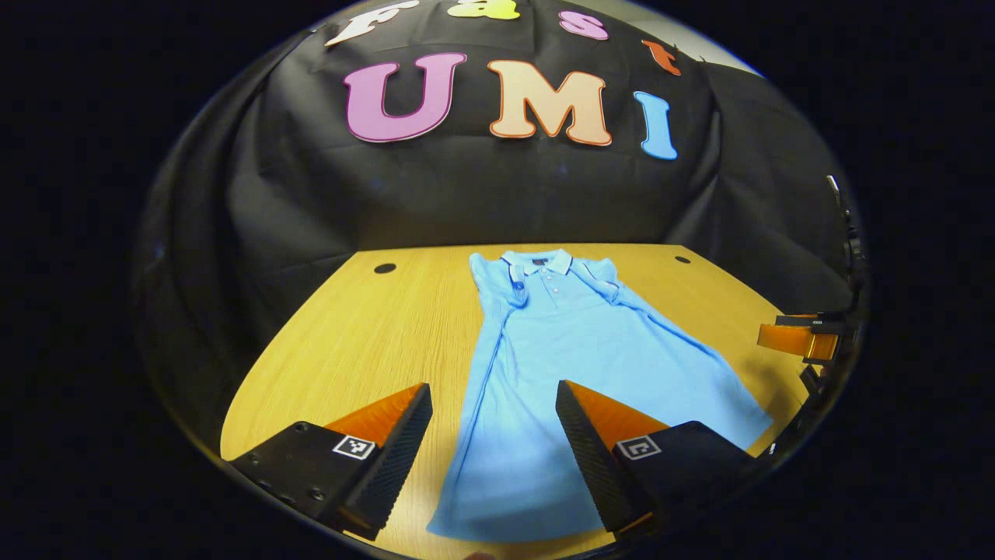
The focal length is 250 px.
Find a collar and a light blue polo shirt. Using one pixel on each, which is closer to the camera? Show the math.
Collar: pixel (557, 257), depth ≈ 53.7 cm
Light blue polo shirt: pixel (571, 329), depth ≈ 32.5 cm
Depths: 32.5 < 53.7
Answer: light blue polo shirt
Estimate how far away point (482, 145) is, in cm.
49.1
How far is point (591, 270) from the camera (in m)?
0.477
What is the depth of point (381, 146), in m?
0.444
